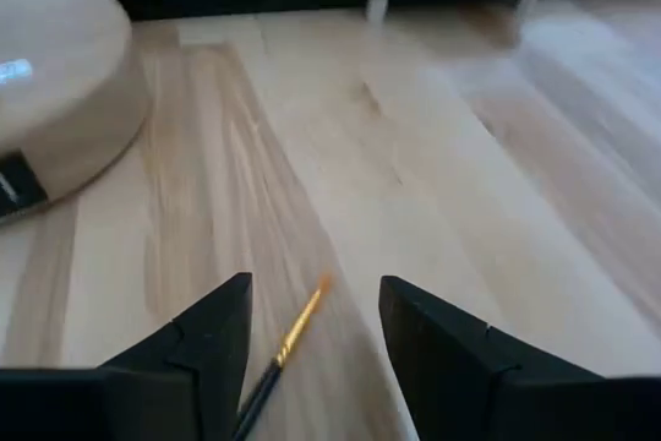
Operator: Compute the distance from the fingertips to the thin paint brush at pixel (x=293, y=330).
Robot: around 18 millimeters
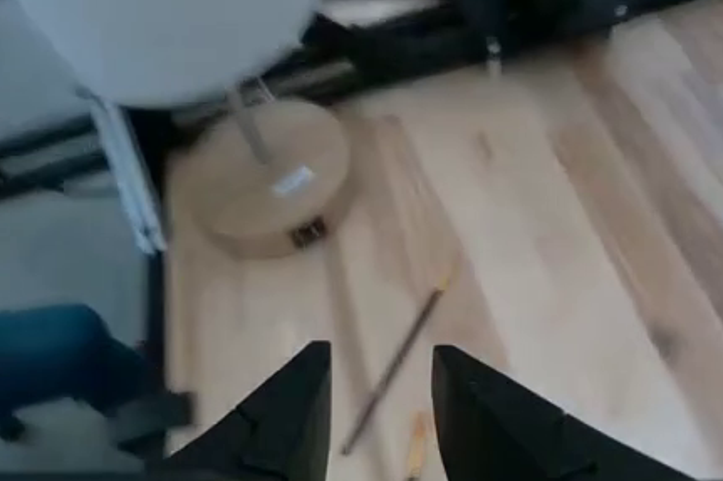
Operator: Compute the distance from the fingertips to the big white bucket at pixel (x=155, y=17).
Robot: around 224 millimeters
